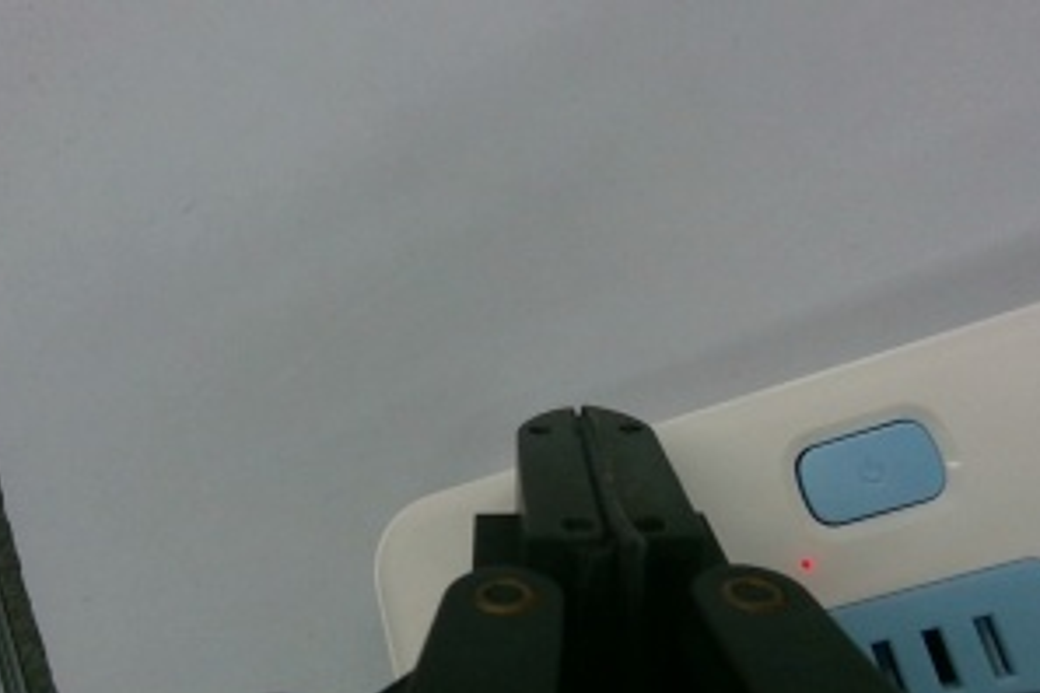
Determine the length of the blue button. In centimeters, please. No need to be exact.
Answer: Approx. 2 centimeters.
What would you say the width of the blue button is? In centimeters, please. No need to be exact.
Answer: Approx. 1 centimeter.
How far is the power strip near [1003, 579] from the blue button near [870, 470]? In centimeters, please. No need to be exact.
Answer: Approx. 2 centimeters.
Need depth of the power strip from the camera. In centimeters, please. No need to be exact.
Answer: Approx. 10 centimeters.
Find the depth of the blue button. In centimeters, please. No need to be exact.
Answer: Approx. 10 centimeters.
